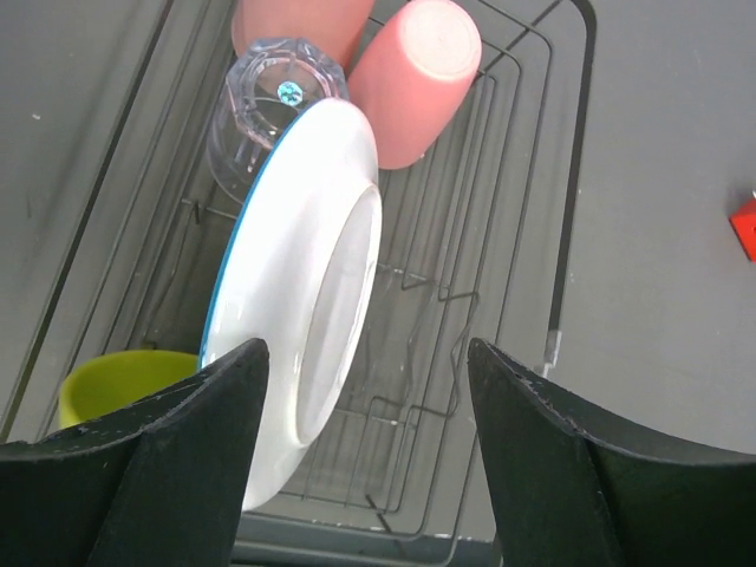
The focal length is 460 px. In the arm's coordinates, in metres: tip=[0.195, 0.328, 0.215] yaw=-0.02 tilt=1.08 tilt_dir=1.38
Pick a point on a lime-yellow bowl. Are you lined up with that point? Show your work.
Lime-yellow bowl: at (113, 384)
Where the gripper would land if lowered straight down: (309, 357)
Offset right in the image ~ -0.099 m
Offset up in the image ~ -0.016 m
Image right, in the arm's axes = (cos(yaw), sin(yaw)) = (cos(-0.02), sin(-0.02)) = (1.000, -0.020)
Image up, in the arm's axes = (-sin(yaw), cos(yaw)) = (0.020, 1.000)
Move = offset right * image right + offset up * image up = -0.099 * (1.000, -0.020) + (-0.016) * (0.020, 1.000) = (-0.099, -0.014) m
Goal = tip + move = (0.195, 0.328) + (-0.099, -0.014) = (0.096, 0.314) m
Distance to move = sqrt((-0.099)**2 + (-0.014)**2) = 0.100 m
Lined up (within 0.02 m)? 0.100 >= 0.02, so no
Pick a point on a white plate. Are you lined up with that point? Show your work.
White plate: at (314, 284)
Where the gripper would land if lowered straight down: (309, 357)
Offset right in the image ~ -0.011 m
Offset up in the image ~ 0.025 m
Image right, in the arm's axes = (cos(yaw), sin(yaw)) = (cos(-0.02), sin(-0.02)) = (1.000, -0.020)
Image up, in the arm's axes = (-sin(yaw), cos(yaw)) = (0.020, 1.000)
Move = offset right * image right + offset up * image up = -0.011 * (1.000, -0.020) + 0.025 * (0.020, 1.000) = (-0.010, 0.025) m
Goal = tip + move = (0.195, 0.328) + (-0.010, 0.025) = (0.185, 0.353) m
Distance to move = sqrt((-0.010)**2 + 0.025**2) = 0.027 m
Lined up (within 0.02 m)? 0.027 >= 0.02, so no
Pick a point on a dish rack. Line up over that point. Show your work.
Dish rack: at (571, 177)
Where the gripper would land if lowered straight down: (309, 357)
Offset right in the image ~ 0.265 m
Offset up in the image ~ 0.177 m
Image right, in the arm's axes = (cos(yaw), sin(yaw)) = (cos(-0.02), sin(-0.02)) = (1.000, -0.020)
Image up, in the arm's axes = (-sin(yaw), cos(yaw)) = (0.020, 1.000)
Move = offset right * image right + offset up * image up = 0.265 * (1.000, -0.020) + 0.177 * (0.020, 1.000) = (0.269, 0.172) m
Goal = tip + move = (0.195, 0.328) + (0.269, 0.172) = (0.464, 0.500) m
Distance to move = sqrt(0.269**2 + 0.172**2) = 0.319 m
Lined up already (within 0.02 m)? 0.319 >= 0.02, so no
